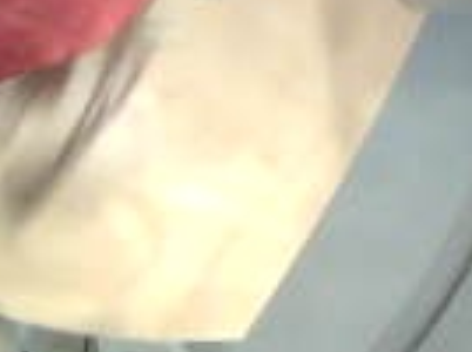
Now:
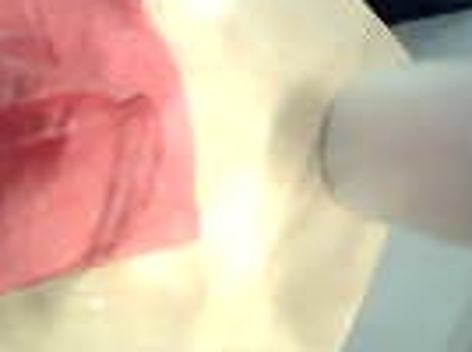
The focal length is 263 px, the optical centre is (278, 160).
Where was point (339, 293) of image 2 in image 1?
[372, 63]
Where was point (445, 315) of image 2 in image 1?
[438, 217]
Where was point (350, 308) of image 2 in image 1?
[376, 94]
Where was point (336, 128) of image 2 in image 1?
out of view
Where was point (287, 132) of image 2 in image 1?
out of view
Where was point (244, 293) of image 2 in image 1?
out of view
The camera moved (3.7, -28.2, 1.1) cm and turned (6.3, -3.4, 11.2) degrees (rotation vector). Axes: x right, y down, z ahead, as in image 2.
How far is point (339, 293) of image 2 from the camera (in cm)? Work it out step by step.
Same point in image 1: (372, 63)
Lens distortion: too large to triangulate
Depth ≈ 30.9 cm
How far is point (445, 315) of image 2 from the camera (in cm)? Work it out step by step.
Same point in image 1: (438, 217)
Lens distortion: too large to triangulate
Depth ≈ 56.0 cm
